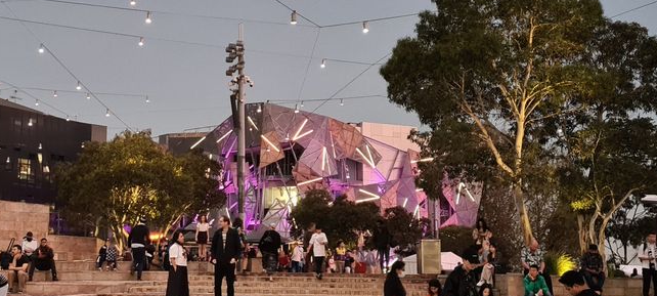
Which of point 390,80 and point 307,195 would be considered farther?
point 307,195

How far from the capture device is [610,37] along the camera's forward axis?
1295 inches

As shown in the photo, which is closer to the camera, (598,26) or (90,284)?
(90,284)

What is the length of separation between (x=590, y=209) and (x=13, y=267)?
59.3 feet

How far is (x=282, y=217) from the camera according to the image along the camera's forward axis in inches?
2950

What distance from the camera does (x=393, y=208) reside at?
66461mm

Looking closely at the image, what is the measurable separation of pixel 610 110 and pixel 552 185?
20.2 feet

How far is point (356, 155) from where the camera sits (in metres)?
80.7

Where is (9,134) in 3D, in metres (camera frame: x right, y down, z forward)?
(-22.60, -0.92, 68.38)

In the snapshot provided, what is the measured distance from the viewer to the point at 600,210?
31.5 m

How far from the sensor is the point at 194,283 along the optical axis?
918 inches

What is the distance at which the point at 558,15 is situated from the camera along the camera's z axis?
82.8 feet

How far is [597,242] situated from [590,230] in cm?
254

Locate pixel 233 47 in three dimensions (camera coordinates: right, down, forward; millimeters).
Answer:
(-3012, -3187, 31320)

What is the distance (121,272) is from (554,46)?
40.0 feet

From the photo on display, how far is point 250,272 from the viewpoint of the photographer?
2661 cm

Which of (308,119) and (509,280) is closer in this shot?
(509,280)

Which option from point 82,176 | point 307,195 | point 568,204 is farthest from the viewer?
point 307,195

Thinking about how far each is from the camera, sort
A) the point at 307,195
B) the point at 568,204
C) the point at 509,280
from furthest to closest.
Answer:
the point at 307,195
the point at 568,204
the point at 509,280

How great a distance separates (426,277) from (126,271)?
7.65m

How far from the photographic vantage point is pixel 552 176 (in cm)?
2617

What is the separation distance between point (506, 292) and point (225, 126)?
57716mm

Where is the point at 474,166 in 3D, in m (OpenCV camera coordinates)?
(3.85, 0.48, 27.23)
